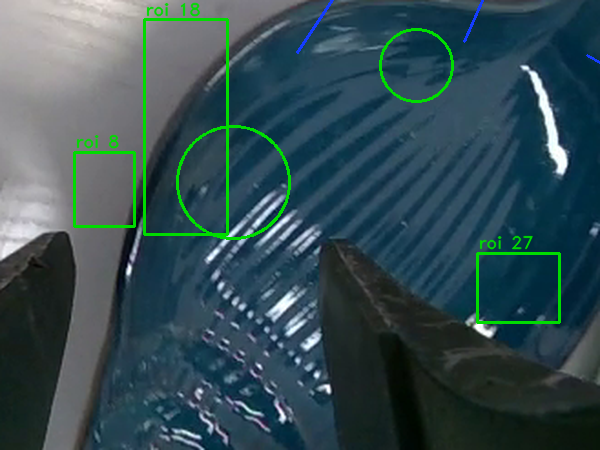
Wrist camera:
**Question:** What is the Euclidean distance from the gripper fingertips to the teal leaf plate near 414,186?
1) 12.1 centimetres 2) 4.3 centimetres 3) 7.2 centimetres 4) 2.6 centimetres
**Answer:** 3

